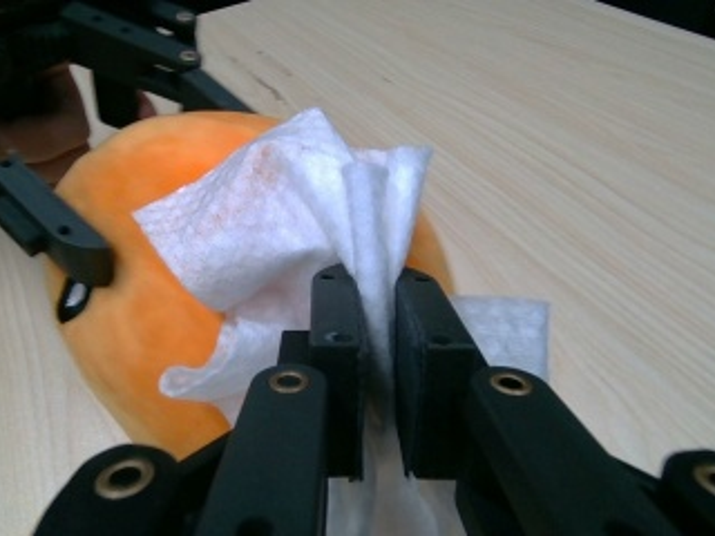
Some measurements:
In this image, the depth of pixel (141, 126) is roughly 148 millimeters.
The distance between the lens and pixel (251, 157) is 117 millimeters.
The camera sees the toy near (128, 313) at a depth of 114 millimeters.
